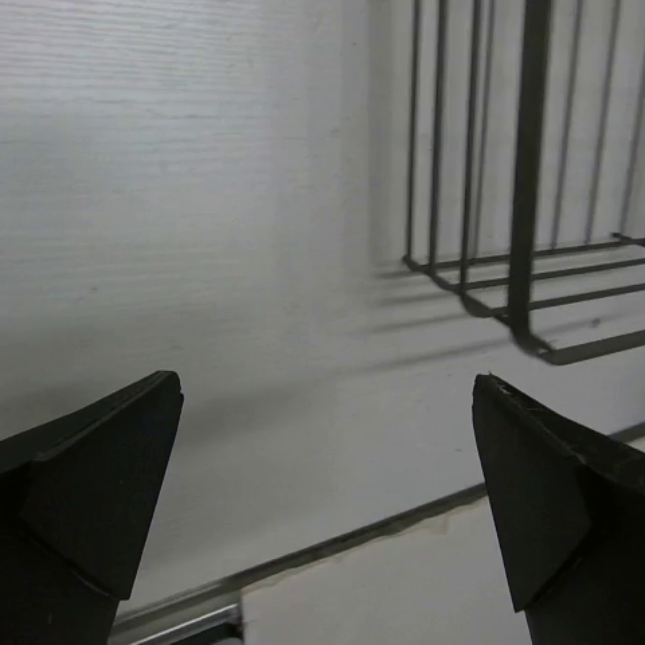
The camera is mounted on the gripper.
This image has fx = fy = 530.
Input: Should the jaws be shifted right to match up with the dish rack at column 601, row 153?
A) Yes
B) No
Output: A
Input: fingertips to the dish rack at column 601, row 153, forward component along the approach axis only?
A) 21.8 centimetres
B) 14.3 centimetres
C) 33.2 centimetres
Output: A
